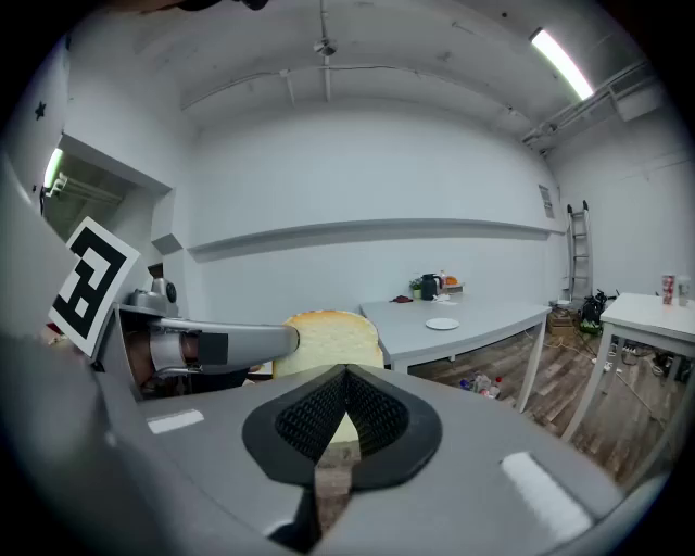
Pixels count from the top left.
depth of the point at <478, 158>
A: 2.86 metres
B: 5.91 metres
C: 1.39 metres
C
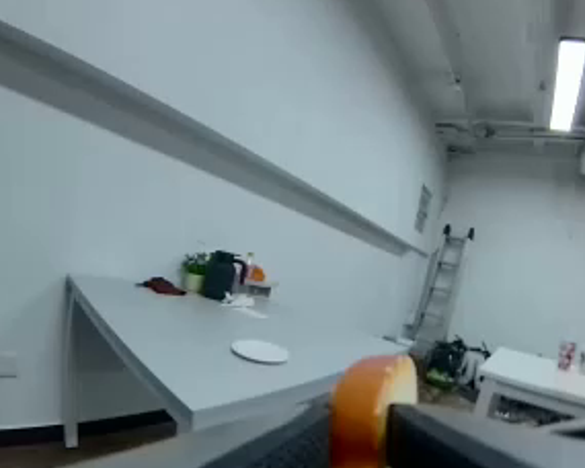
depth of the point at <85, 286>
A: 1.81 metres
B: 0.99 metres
B
